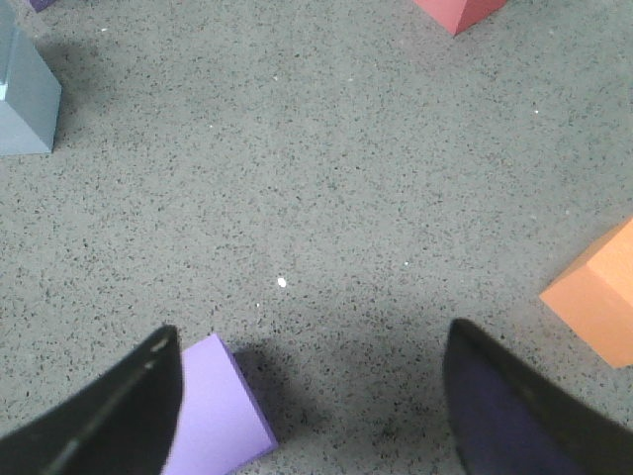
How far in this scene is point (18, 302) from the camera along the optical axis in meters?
0.31

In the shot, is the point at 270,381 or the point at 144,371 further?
the point at 270,381

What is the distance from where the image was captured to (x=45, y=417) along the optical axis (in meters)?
0.08

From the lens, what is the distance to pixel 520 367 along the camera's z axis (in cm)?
9.1

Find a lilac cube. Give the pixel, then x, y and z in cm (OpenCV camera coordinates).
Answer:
(216, 410), at (-4.6, 8.6, 22.9)

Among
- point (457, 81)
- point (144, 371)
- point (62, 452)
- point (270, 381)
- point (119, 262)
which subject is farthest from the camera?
point (457, 81)

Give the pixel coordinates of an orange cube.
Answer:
(598, 298)

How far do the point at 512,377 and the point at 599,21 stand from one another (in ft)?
1.45

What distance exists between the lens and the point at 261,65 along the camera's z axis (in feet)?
1.29

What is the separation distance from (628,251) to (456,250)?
0.322 feet

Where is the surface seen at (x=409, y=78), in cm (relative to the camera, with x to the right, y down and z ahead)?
(7.7, -11.7, 39.0)

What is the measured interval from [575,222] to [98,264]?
324mm

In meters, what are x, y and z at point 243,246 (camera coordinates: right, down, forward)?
(-0.047, 0.014, 0.328)

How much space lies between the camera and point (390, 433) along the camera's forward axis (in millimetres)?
283

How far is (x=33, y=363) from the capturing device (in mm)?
294

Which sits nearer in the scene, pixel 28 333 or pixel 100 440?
pixel 100 440

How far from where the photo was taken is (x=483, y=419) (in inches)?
3.78

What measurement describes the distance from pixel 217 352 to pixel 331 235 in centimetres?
12.4

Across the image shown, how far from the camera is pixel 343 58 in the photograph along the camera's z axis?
397mm
